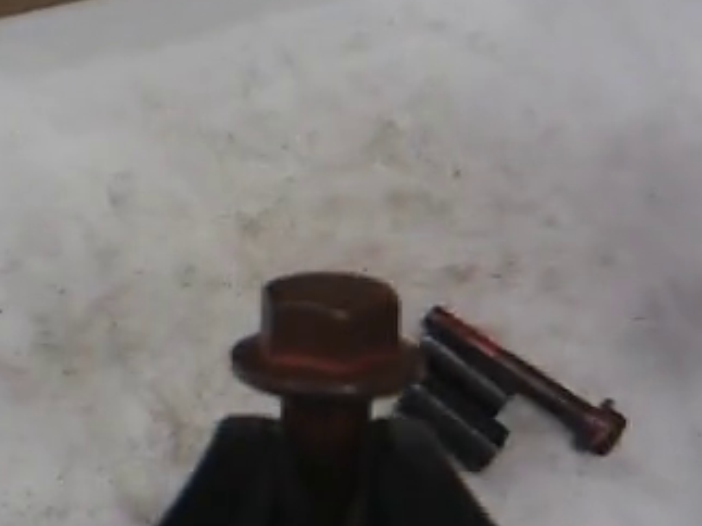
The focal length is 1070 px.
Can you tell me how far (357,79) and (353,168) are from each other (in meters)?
0.051

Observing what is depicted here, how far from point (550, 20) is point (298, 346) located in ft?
1.499

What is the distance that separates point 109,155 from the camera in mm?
418

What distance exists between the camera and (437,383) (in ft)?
1.283

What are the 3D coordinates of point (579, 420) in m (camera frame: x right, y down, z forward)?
(0.081, 0.056, 0.393)

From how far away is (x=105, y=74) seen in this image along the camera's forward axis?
0.440m

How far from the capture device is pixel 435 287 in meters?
0.428

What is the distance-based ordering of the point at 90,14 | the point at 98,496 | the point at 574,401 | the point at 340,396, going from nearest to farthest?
1. the point at 340,396
2. the point at 98,496
3. the point at 574,401
4. the point at 90,14

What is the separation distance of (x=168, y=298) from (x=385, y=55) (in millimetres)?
169

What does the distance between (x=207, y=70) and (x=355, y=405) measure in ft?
1.202

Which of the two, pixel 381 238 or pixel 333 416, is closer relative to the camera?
pixel 333 416

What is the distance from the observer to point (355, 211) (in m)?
0.437

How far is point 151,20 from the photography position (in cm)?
46.3

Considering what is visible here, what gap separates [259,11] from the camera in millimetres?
484

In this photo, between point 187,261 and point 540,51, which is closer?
point 187,261

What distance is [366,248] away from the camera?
428 mm

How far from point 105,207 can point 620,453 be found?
0.214 meters

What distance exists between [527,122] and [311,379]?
401 millimetres

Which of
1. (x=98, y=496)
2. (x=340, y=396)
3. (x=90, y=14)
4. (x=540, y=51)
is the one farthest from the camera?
(x=540, y=51)

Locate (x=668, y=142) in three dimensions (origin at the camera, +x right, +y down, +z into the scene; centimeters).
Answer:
(14.8, -5.7, 50.9)

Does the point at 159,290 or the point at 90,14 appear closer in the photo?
the point at 159,290

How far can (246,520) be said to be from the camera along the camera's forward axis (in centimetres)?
9.3

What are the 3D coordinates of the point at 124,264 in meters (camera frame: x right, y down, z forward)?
(-0.084, 0.000, 0.394)
